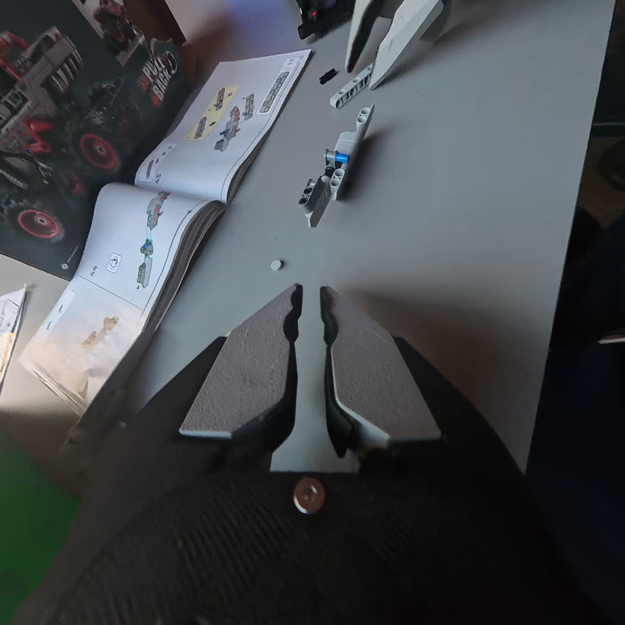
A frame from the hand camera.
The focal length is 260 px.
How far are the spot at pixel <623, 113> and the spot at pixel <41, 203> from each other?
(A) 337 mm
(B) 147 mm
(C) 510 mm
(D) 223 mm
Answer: (C) 510 mm
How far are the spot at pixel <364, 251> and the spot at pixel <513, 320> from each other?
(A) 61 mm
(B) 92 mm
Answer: (B) 92 mm
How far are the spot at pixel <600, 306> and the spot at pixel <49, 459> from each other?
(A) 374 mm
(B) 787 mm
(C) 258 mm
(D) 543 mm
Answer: (A) 374 mm
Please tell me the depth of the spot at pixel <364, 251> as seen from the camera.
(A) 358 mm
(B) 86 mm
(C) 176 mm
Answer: (C) 176 mm
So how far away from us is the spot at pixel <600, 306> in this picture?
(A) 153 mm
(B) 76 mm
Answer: (A) 153 mm
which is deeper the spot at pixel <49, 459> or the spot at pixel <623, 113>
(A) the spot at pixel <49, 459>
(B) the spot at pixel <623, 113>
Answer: (B) the spot at pixel <623, 113>
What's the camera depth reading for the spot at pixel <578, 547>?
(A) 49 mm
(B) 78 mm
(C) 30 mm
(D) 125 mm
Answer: (D) 125 mm
